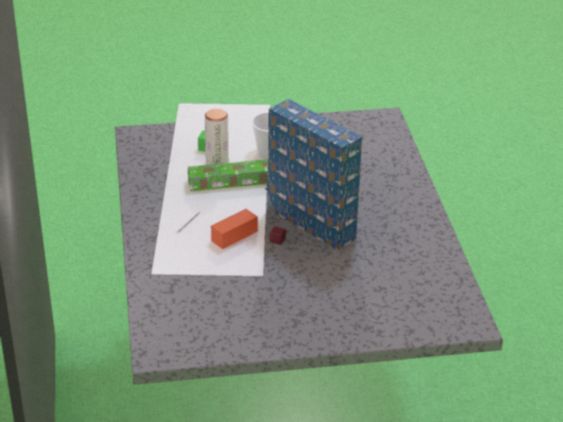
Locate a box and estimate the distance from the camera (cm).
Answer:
[314, 173], 249.1 cm

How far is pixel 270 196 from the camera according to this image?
2634 mm

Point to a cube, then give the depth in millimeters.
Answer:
[277,235], 2541 millimeters

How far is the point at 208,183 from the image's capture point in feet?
8.88

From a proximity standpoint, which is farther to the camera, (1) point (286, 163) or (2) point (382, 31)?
(2) point (382, 31)

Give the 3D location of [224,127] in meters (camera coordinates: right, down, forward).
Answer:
(-0.126, -0.187, 2.724)

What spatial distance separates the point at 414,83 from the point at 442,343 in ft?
7.38

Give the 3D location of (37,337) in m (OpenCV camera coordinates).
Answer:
(-0.534, 0.276, 2.678)

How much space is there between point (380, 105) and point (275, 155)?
179.3cm

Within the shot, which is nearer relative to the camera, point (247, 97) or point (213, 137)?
point (213, 137)

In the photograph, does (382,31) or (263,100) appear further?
(382,31)

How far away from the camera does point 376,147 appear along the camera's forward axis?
2.87m

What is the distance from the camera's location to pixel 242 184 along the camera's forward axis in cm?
272.4

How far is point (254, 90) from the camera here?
438.0cm

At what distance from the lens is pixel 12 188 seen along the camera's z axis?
236.0cm

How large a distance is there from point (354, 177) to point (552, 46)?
2.45m

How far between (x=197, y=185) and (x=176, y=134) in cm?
24.4

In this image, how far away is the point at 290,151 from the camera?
8.263ft

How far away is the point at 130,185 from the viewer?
2730mm
